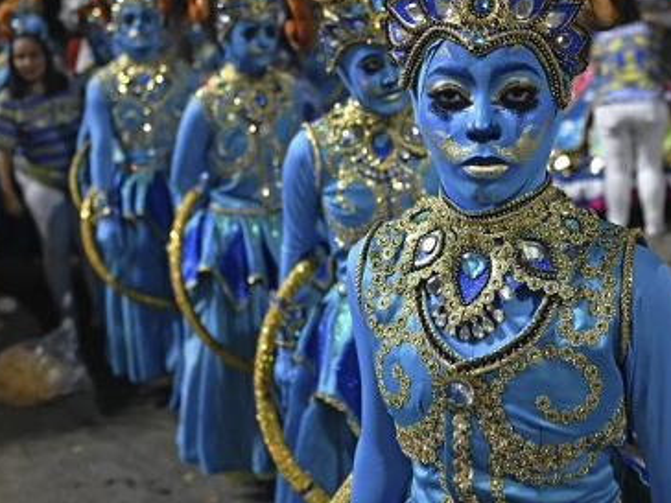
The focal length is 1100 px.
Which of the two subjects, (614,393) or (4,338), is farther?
(4,338)

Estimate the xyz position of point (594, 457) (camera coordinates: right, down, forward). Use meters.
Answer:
(0.42, 0.33, 1.77)

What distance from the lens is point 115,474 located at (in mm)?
4995

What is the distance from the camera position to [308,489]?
277 cm

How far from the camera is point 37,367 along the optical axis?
19.7 ft

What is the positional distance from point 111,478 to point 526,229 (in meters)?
3.63

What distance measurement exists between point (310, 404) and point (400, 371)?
155cm

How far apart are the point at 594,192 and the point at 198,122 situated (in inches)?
199

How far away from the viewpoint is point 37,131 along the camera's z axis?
6522mm

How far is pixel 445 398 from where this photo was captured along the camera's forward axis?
5.76 ft

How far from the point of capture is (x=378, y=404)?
1.92 m

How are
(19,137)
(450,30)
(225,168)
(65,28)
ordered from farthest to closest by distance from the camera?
(65,28), (19,137), (225,168), (450,30)

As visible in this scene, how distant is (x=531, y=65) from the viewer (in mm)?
1695

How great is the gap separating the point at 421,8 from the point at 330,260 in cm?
177

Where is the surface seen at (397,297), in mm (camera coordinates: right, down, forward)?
(102, 76, 1817)

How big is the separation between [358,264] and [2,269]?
756 cm

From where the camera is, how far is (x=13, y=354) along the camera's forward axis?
6.12 meters

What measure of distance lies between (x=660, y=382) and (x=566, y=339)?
0.51ft

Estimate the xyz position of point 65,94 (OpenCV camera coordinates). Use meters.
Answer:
(-1.60, -0.93, 6.61)

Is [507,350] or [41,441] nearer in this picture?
[507,350]

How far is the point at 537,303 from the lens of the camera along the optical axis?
171 cm

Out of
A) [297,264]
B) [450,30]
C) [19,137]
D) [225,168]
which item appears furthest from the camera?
[19,137]

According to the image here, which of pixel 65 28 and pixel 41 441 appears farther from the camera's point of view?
pixel 65 28
